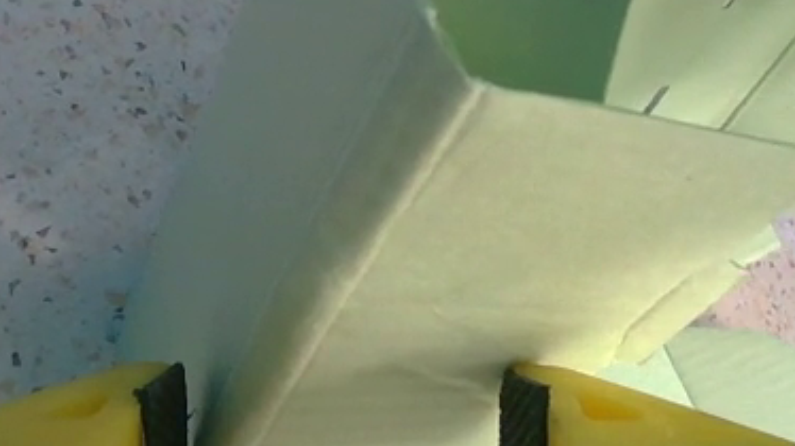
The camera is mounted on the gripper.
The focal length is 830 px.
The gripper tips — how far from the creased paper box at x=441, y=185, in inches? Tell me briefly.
The creased paper box at x=441, y=185 lies roughly 1.5 in from the fingertips.

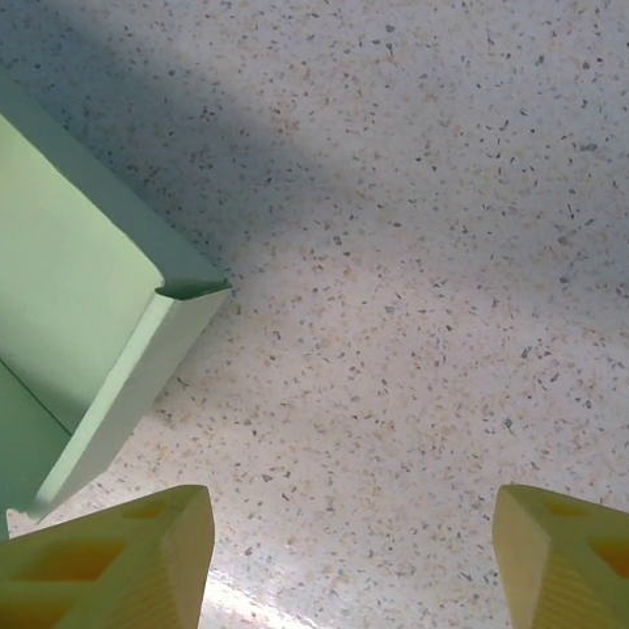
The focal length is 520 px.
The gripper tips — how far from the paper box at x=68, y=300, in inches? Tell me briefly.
The paper box at x=68, y=300 lies roughly 7.1 in from the fingertips.

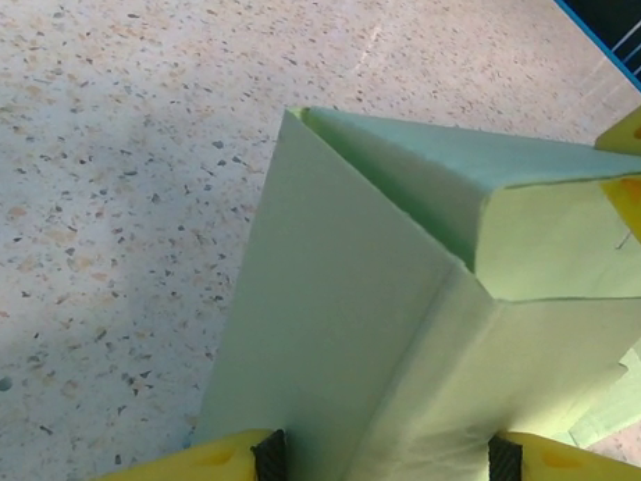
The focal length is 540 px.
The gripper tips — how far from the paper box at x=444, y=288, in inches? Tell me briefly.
The paper box at x=444, y=288 lies roughly 1.7 in from the fingertips.

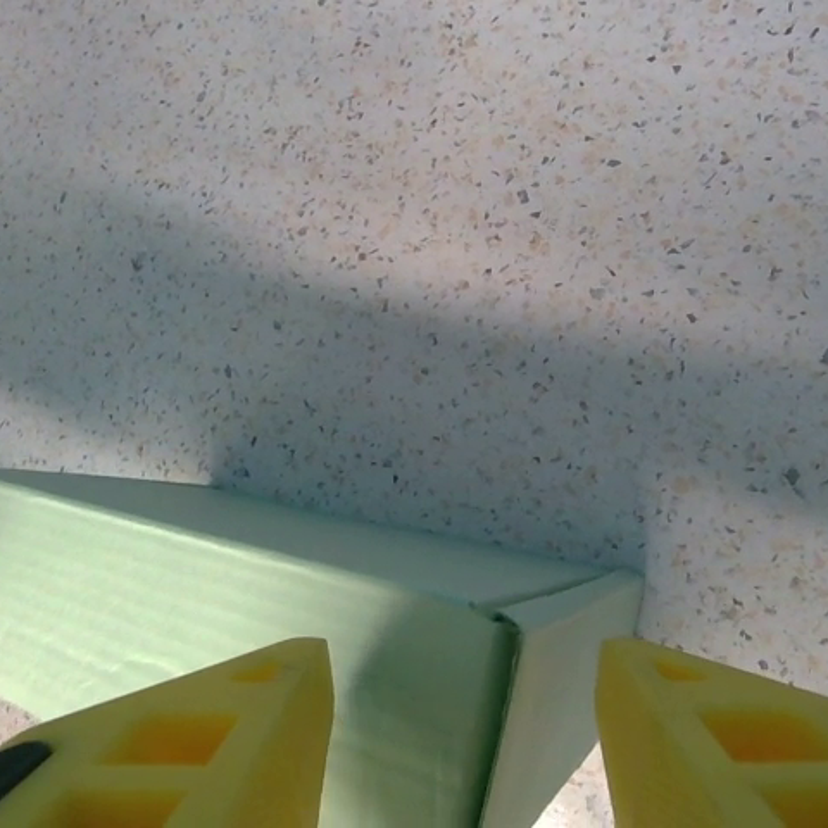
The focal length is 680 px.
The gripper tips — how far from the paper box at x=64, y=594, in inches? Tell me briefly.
The paper box at x=64, y=594 lies roughly 3.3 in from the fingertips.

